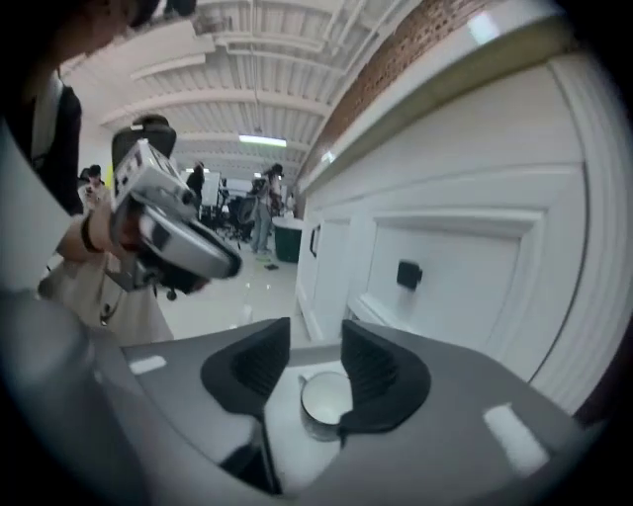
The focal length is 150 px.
sensor-to-surface at (453, 301) distance (cm): 11.2
est. distance the surface at (346, 271) to the surface at (403, 317) (cm): 16.9
true distance the surface at (362, 318) to the surface at (376, 135) (cm): 31.9
which farther the surface at (314, 295) or the surface at (403, 317): surface at (314, 295)
the surface at (193, 200) depth (from camera) (cm): 16.2
